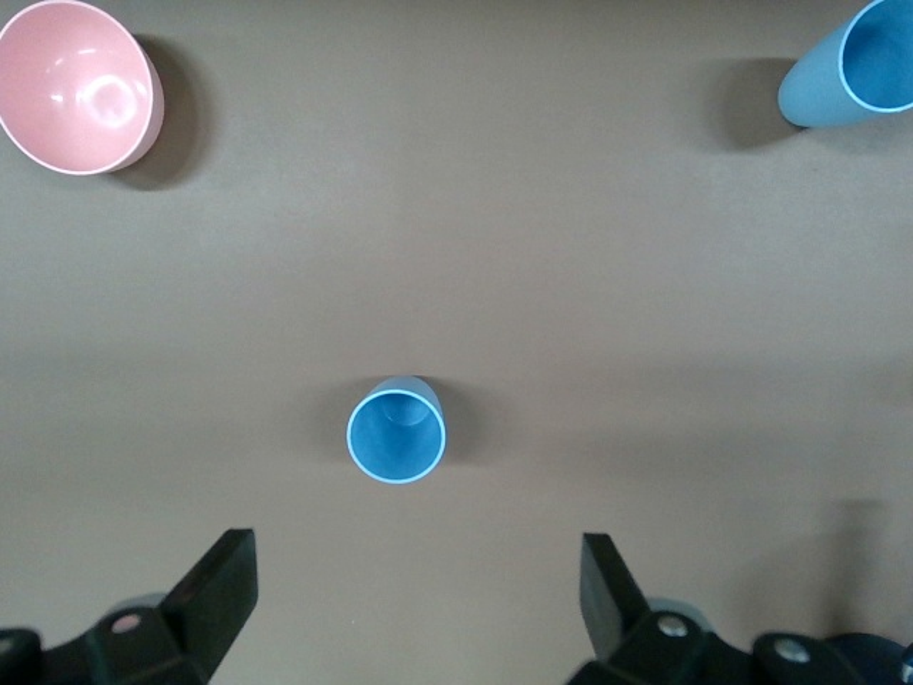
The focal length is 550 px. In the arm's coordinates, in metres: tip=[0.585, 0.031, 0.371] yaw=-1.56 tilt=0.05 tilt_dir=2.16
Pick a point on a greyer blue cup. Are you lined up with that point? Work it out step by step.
Greyer blue cup: pixel (397, 431)
Going straight down, the gripper lands at: (459, 352)
Offset right in the image ~ -0.061 m
Offset up in the image ~ -0.073 m
Image right, in the arm's axes = (cos(yaw), sin(yaw)) = (cos(-1.56), sin(-1.56)) = (0.011, -1.000)
Image up, in the arm's axes = (-sin(yaw), cos(yaw)) = (1.000, 0.011)
Move = offset right * image right + offset up * image up = -0.061 * (0.011, -1.000) + (-0.073) * (1.000, 0.011) = (-0.074, 0.060) m
Target = tip + move = (0.585, 0.031) + (-0.074, 0.060) = (0.511, 0.091) m
Length of the move = sqrt((-0.074)**2 + 0.060**2) = 0.095 m
Lined up (within 0.02 m)? 0.095 >= 0.02, so no
